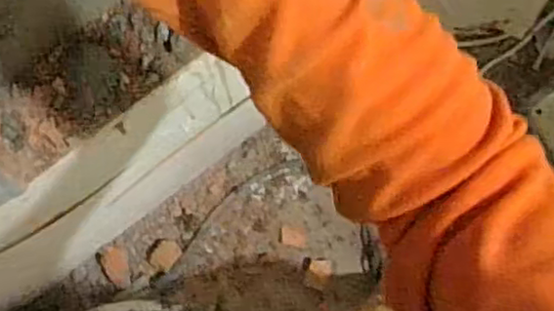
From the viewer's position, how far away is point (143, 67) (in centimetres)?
65.2

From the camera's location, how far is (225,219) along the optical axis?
1535 mm

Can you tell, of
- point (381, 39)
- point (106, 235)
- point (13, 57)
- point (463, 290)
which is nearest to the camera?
point (381, 39)

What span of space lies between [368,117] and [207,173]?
125.0 cm

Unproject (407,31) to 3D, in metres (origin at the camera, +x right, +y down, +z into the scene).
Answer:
(0.053, -0.050, 0.274)

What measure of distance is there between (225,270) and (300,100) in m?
1.294

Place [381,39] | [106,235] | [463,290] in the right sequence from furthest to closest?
[106,235], [463,290], [381,39]

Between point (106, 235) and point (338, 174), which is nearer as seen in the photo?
point (338, 174)

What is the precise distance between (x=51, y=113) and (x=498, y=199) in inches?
18.69

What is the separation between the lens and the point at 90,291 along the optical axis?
4.883 feet

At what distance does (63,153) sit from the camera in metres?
0.650

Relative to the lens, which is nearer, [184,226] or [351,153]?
[351,153]

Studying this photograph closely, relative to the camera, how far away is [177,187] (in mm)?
1501

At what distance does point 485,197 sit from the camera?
0.287m

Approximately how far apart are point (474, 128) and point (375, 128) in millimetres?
46

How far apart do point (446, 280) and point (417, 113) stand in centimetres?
7.7

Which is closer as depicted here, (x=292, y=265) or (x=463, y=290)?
(x=463, y=290)

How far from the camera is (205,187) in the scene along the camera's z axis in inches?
59.88

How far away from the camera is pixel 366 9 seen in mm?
260

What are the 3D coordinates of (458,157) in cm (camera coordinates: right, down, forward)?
(8.0, 0.1, 29.5)

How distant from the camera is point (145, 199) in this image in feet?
4.903

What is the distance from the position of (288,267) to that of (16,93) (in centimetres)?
100.3

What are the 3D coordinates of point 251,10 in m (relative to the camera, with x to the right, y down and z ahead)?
(-0.009, -0.053, 0.243)
